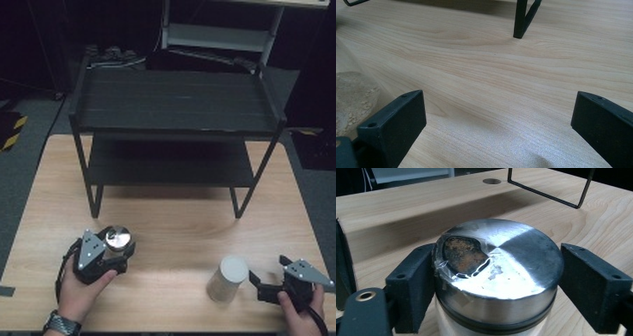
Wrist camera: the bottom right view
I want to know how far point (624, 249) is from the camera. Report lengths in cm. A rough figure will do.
17 cm
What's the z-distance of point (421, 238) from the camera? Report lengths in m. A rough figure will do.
0.16 m
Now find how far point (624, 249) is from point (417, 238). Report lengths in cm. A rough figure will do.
19 cm
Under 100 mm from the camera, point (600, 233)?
Nope
